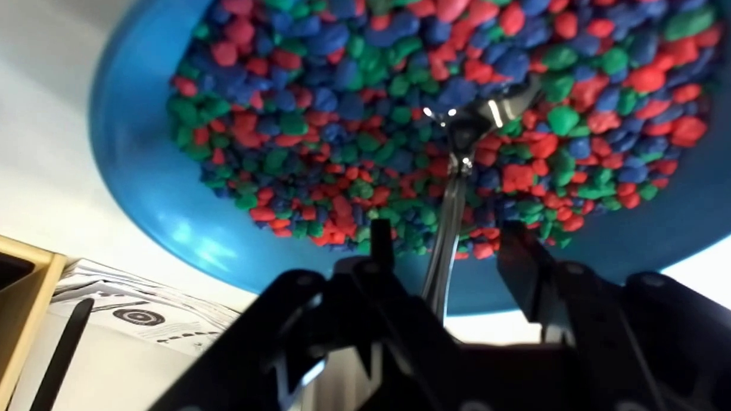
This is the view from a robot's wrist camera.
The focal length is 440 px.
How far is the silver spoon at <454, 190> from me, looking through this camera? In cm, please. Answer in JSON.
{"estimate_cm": 15.8}
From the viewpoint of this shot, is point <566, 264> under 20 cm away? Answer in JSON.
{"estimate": true}
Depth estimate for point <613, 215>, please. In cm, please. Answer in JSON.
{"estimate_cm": 15.7}
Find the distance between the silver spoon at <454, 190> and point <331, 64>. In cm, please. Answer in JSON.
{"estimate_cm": 6.9}
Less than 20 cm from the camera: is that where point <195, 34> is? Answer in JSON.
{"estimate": true}
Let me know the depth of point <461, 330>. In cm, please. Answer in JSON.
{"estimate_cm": 44.5}
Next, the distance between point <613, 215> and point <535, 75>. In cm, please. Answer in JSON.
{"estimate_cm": 7.0}
